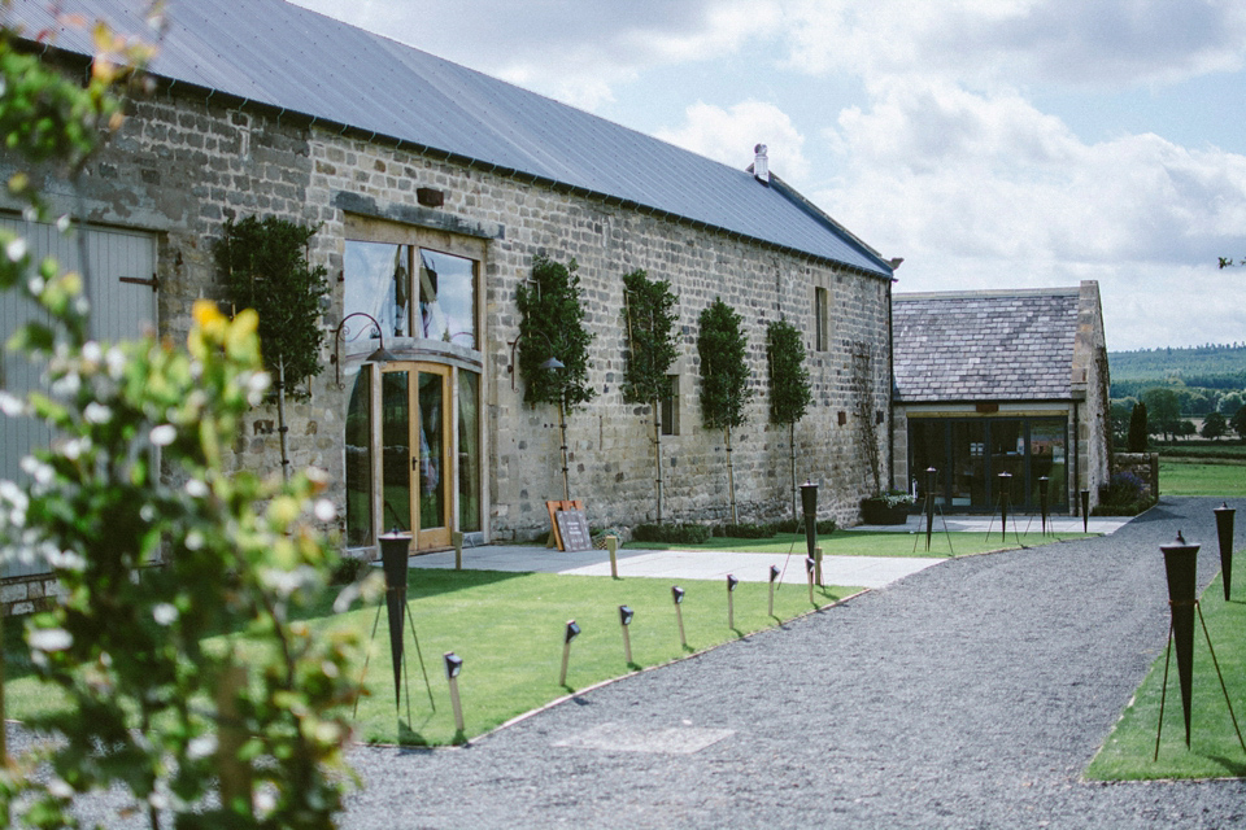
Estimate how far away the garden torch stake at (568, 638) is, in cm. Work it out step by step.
Opposite edges: (574, 619), (563, 686)
Real size ≈ 40.1 cm
Apparent size = √((574 − 563)² + (686 − 619)²) = 68 px
Focal length ≈ 1170 px
Distance from the camera = focal length × real size ÷ apparent size = 1170 × 40.1 ÷ 68 = 690.0 cm
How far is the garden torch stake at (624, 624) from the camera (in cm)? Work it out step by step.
Opposite edges: (625, 604), (632, 664)
Real size ≈ 39.1 cm
Apparent size = √((632 − 625)² + (664 − 604)²) = 60 px
Distance from the camera = focal length × real size ÷ apparent size = 1170 × 39.1 ÷ 60 = 762.5 cm
